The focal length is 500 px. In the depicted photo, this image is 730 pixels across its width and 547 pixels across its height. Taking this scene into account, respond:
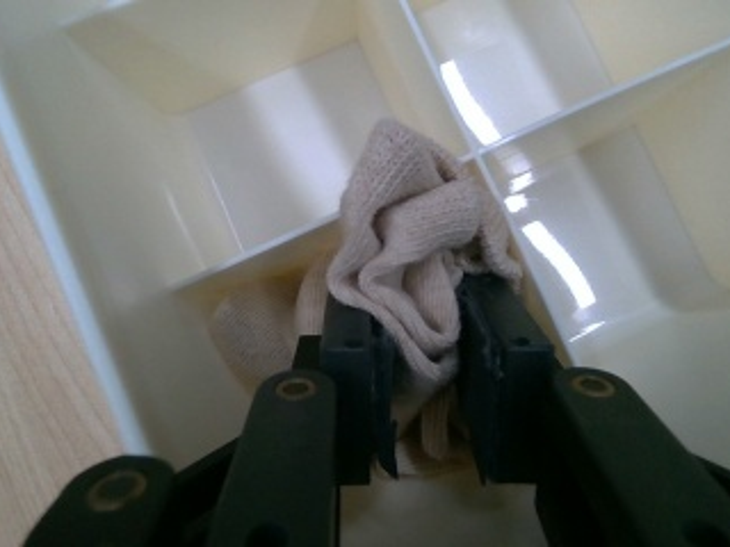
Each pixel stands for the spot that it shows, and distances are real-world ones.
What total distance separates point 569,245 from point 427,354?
0.08m

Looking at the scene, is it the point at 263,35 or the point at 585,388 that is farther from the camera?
the point at 263,35

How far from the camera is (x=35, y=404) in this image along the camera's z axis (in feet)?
0.46

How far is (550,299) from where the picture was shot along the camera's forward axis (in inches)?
5.53

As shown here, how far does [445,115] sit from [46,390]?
13.3cm

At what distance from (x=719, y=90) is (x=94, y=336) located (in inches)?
5.26

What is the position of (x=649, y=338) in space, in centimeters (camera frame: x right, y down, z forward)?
(8.0, 1.8, 13.7)

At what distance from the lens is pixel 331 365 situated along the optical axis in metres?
0.07

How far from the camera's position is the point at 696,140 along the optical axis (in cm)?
12.3

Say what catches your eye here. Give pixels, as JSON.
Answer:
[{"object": "bunched beige knit cloth", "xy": [407, 242]}]

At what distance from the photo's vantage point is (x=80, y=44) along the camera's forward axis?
103mm

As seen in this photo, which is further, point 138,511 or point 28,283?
point 28,283

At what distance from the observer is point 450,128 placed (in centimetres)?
8.7

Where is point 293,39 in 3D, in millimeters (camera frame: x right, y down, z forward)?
(-19, -62, 132)

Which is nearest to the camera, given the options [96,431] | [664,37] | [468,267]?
[468,267]

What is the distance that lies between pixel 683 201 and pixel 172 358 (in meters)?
0.14

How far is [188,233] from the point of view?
12.3 cm

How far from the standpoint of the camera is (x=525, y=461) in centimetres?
7.4
